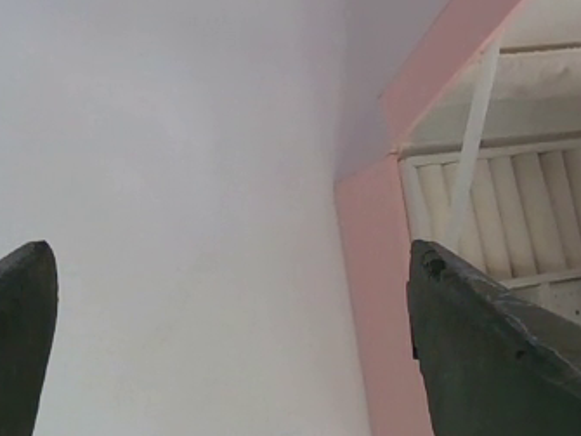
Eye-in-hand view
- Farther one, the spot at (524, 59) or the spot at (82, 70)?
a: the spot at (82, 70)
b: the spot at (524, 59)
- a: the spot at (82, 70)
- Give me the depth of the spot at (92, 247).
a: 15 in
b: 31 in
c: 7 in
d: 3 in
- a: 15 in
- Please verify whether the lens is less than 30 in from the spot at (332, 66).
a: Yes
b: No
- a: Yes
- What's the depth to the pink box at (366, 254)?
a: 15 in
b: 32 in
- a: 15 in
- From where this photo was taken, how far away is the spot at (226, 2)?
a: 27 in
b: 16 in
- b: 16 in
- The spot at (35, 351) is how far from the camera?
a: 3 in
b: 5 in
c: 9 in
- b: 5 in
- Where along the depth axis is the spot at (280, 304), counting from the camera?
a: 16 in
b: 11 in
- a: 16 in
